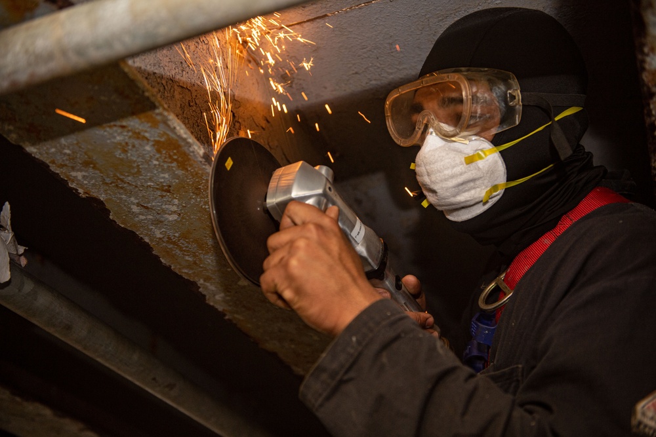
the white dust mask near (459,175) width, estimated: 4.4 inches
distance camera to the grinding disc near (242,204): 22.6 inches
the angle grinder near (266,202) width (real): 5.5 inches
